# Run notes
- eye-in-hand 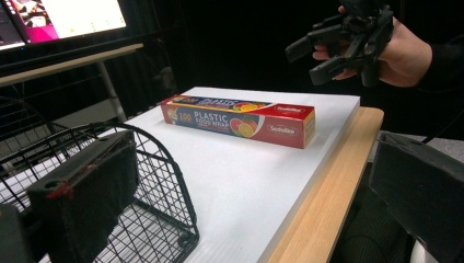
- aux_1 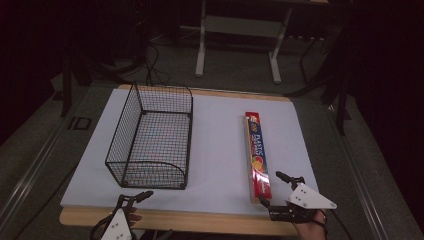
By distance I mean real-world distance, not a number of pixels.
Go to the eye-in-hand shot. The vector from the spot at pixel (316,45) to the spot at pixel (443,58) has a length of 17 cm.
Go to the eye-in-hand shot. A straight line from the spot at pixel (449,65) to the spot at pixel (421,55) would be 4 cm long.
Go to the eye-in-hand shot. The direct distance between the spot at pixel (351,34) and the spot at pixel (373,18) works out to 3 cm.
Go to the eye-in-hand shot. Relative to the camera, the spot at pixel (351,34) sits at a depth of 33 cm.
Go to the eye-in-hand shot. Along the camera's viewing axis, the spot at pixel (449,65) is 32 cm out.
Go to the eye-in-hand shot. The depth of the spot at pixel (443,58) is 32 cm.
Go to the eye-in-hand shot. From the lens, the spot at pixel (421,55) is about 32 cm away.
